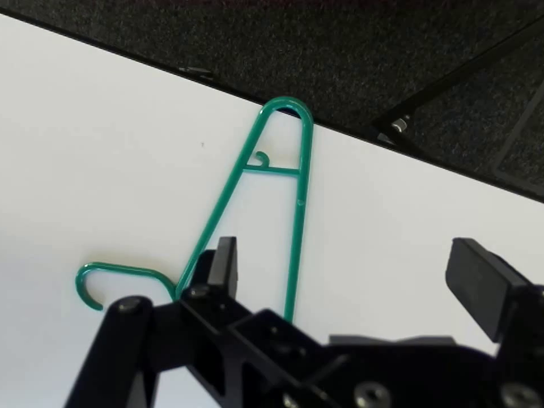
From where the picture was taken, point 372,187 is about 34.6 centimeters away.
From where the picture was taken, point 249,116 is about 34.0 centimeters away.
From where the picture was taken, point 271,119 is about 33.8 centimeters away.
